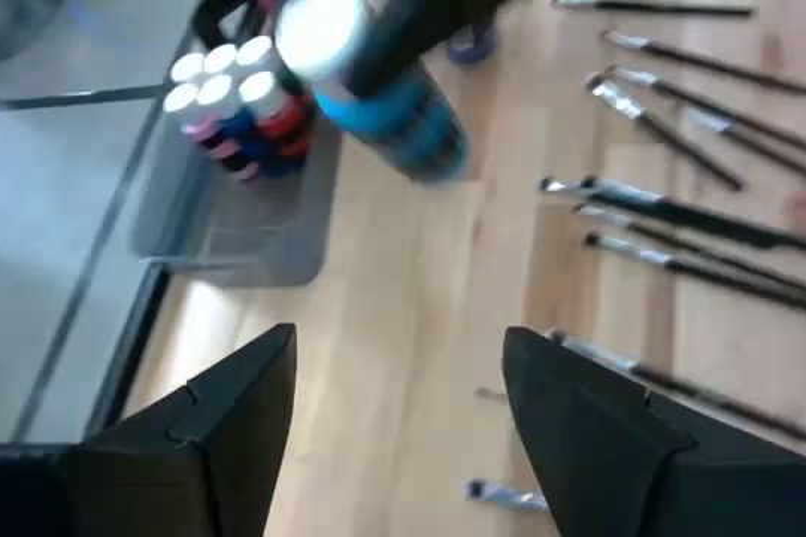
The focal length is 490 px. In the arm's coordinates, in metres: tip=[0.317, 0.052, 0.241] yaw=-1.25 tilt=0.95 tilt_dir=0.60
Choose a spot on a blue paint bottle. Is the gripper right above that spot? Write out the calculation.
Blue paint bottle: pixel (396, 109)
Going straight down, the gripper lands at: (510, 487)
Error right in the image ≈ 0.004 m
Error up in the image ≈ 0.078 m
Image right, in the arm's axes = (cos(yaw), sin(yaw)) = (cos(-1.25), sin(-1.25)) = (0.315, -0.949)
Image up, in the arm's axes = (-sin(yaw), cos(yaw)) = (0.949, 0.315)
Move = error right × image right + error up × image up = 0.004 × (0.315, -0.949) + 0.078 × (0.949, 0.315) = (0.075, 0.021) m
Goal = tip + move = (0.317, 0.052) + (0.075, 0.021) = (0.392, 0.073) m
Distance to move = √(0.075² + 0.021²) = 0.078 m
Lined up (within 0.02 m)? 0.078 ≥ 0.02, so no
